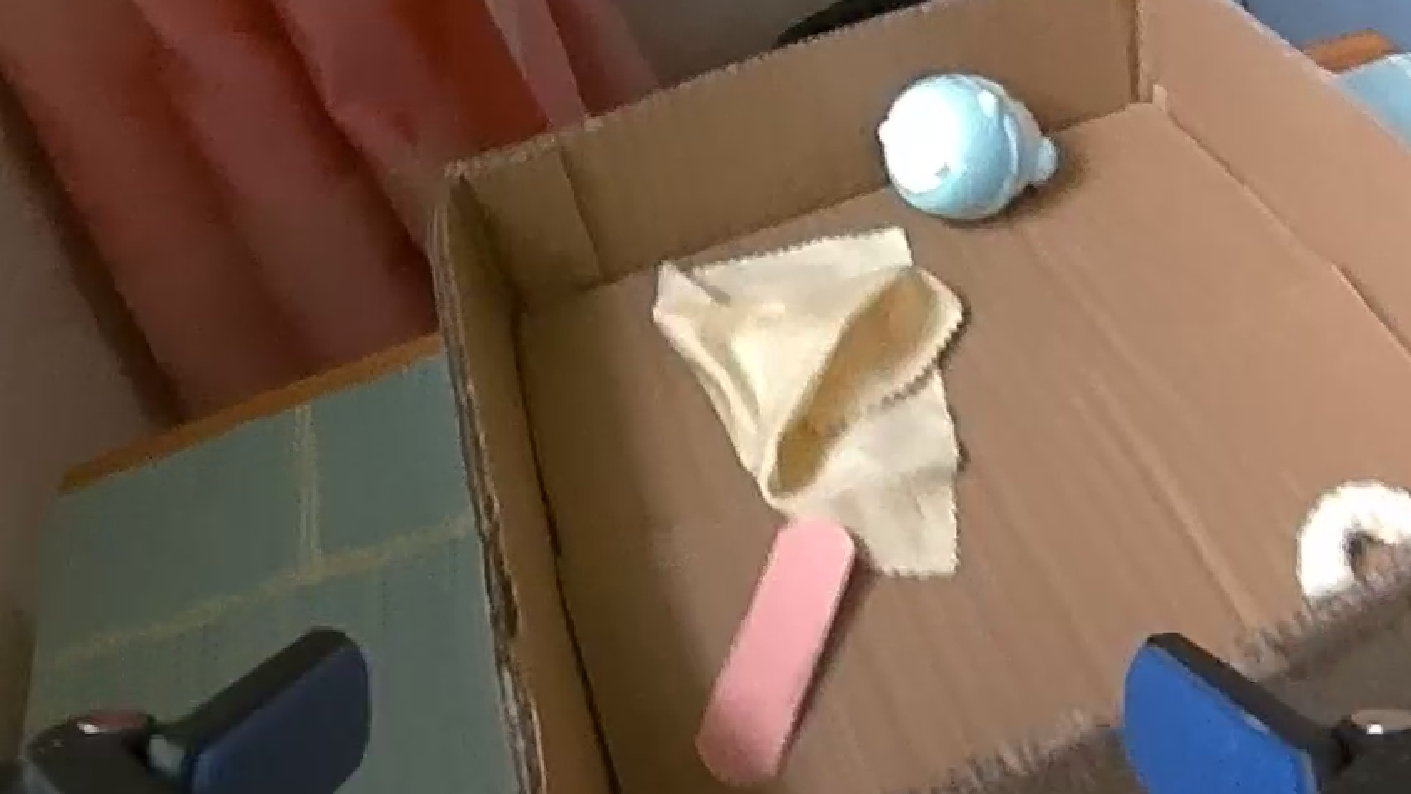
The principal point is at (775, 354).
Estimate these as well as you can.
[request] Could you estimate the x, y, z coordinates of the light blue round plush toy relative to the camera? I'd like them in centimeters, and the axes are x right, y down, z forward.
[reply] (6.7, -6.3, 37.7)
